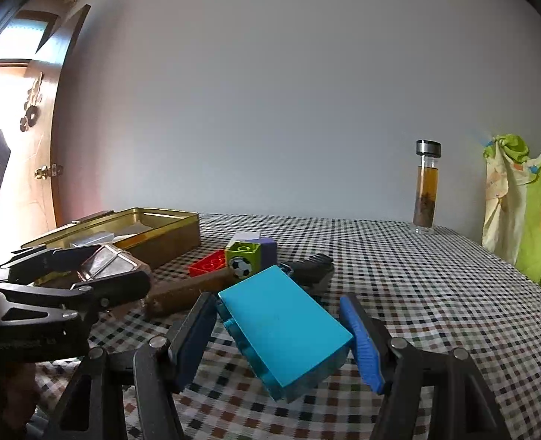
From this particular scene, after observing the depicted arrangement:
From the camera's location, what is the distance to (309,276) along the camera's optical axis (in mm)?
178

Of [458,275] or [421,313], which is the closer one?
[421,313]

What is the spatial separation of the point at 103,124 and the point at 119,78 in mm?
190

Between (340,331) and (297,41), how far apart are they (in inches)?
25.80

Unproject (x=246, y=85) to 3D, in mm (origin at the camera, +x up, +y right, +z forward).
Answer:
(356, -64, 528)

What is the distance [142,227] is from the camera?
0.414m

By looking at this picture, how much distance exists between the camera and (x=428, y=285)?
0.708 feet

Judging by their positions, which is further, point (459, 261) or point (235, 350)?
point (459, 261)

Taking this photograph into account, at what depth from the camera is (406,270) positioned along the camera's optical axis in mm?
259

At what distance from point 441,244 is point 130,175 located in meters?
0.886

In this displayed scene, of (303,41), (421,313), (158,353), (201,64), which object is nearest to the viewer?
(158,353)

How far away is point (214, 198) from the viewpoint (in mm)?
612

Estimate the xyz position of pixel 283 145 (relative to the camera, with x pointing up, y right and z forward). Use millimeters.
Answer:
(185, 32, 545)

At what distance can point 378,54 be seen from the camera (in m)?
0.436

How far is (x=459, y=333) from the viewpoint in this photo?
0.127m

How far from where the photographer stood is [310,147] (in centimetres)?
53.4

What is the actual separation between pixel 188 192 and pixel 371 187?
0.497 metres

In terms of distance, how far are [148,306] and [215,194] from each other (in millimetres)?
468

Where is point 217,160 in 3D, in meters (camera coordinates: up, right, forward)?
(0.161, -0.143, 0.588)

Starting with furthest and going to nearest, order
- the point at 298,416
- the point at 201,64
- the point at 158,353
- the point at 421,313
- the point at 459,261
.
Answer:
1. the point at 201,64
2. the point at 459,261
3. the point at 421,313
4. the point at 298,416
5. the point at 158,353

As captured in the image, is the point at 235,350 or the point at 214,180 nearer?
the point at 235,350

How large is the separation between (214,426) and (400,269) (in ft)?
0.906

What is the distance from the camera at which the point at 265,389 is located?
107 millimetres
